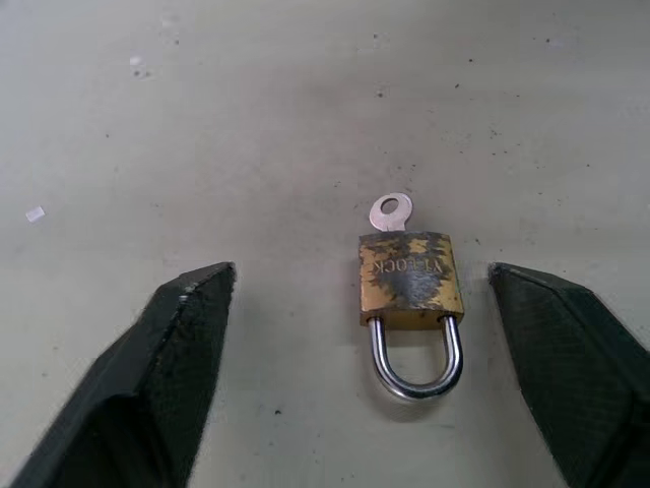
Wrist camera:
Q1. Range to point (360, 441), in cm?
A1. The camera is 8.6 cm from point (360, 441).

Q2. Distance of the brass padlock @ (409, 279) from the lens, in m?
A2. Close to 0.096 m.

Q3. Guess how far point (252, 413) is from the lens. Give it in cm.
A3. That's 8.9 cm.

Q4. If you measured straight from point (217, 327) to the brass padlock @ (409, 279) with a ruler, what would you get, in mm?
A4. I get 47 mm.

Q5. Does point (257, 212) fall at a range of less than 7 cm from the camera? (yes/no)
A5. No

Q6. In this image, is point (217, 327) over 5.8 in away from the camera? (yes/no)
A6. No

